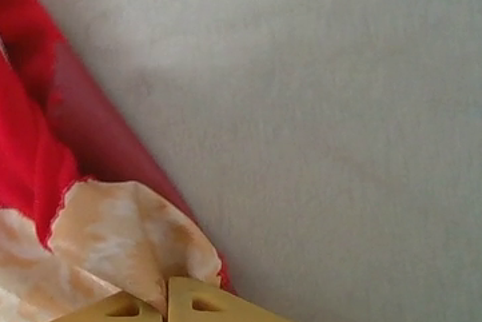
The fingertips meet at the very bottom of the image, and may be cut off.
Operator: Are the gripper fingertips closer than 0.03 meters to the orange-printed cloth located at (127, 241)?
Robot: Yes.
